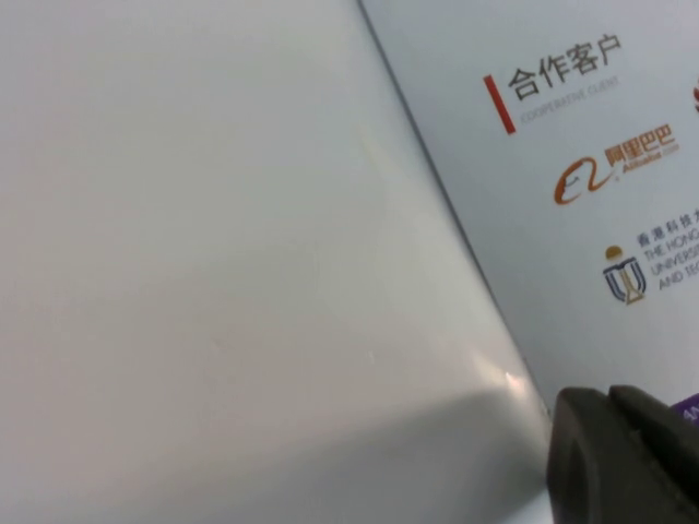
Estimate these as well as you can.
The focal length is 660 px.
* **distance from camera to point (561, 183):** 5.9 inches.
* **point (636, 467) distance from lens:** 3.3 inches.
* **larger camera distance point (592, 194) or point (582, 391):** Point (592, 194).
* **depth of point (595, 338):** 5.7 inches.
* **point (570, 326) z distance from camera:** 5.6 inches.
* **measured depth of point (435, 179):** 5.7 inches.
* **range point (595, 338) to point (582, 391):** 1.5 inches.
* **distance from point (592, 194) to point (636, 467):** 3.2 inches.
